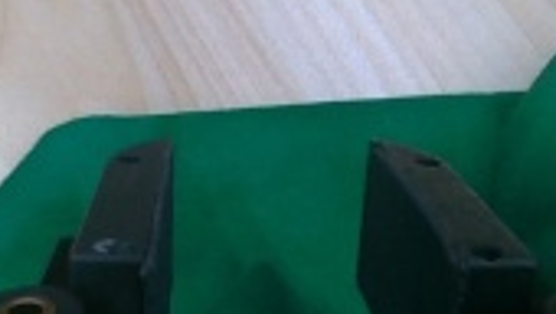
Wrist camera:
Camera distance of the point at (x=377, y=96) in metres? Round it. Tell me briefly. Estimated at 0.16 metres.
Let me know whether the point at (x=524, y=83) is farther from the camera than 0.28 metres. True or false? false
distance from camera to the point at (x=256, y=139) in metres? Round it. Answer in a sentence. It's about 0.15 metres away.
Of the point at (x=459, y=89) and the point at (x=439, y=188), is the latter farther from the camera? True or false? false
